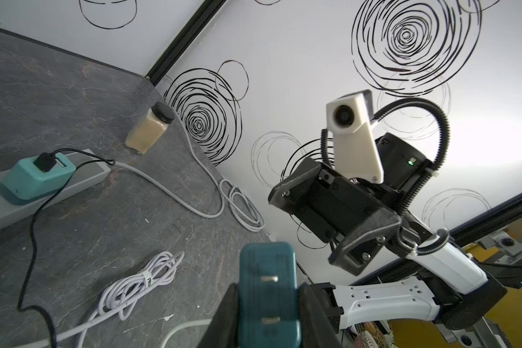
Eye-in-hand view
The TCP must translate sideways to align with the teal plug at (55, 170), by 22.0 centimeters to the left.
In the gripper's forward direction, the gap from the tips to the teal plug at (55, 170) measures 12.0 centimeters.
